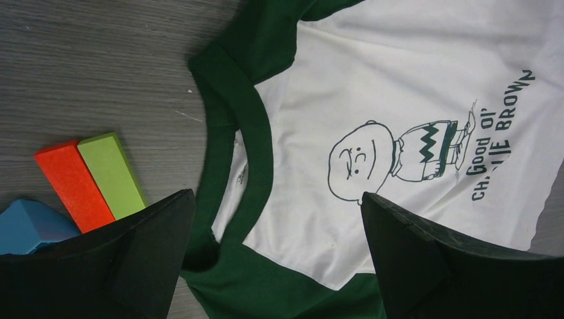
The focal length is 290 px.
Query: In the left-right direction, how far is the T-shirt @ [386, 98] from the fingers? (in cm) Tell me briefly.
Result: Relative to the jaws, the side-to-side position of the T-shirt @ [386, 98] is 11.5 centimetres right.
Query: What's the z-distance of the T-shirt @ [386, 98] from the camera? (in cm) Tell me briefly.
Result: The z-distance from the camera to the T-shirt @ [386, 98] is 30.4 centimetres.
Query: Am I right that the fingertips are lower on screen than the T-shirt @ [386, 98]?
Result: Yes.
